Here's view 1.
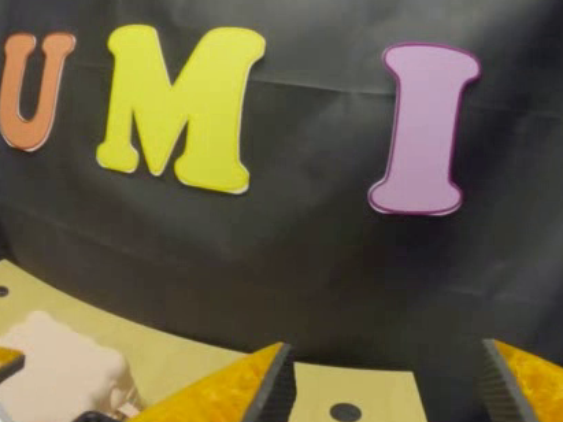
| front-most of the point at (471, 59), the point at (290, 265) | The point at (471, 59). |
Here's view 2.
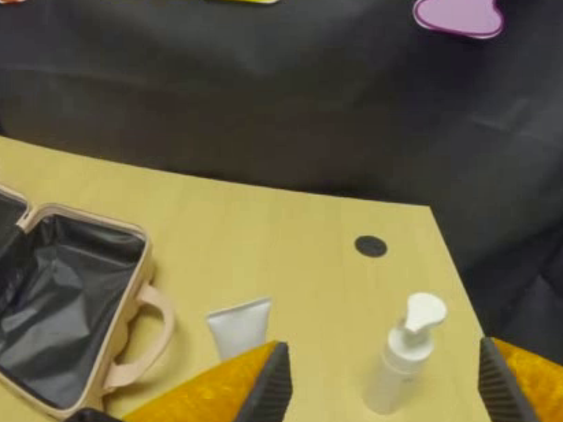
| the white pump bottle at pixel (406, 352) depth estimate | 38.0 centimeters. |
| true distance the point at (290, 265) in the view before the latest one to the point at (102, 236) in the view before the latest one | 40.8 centimeters. |
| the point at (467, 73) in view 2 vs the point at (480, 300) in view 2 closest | The point at (467, 73) in view 2. |
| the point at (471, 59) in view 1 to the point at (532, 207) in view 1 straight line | 32.9 centimeters. |
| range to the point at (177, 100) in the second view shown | 76.9 centimeters. |
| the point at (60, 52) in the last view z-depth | 70.5 centimeters. |
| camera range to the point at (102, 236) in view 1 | 89.2 centimeters. |
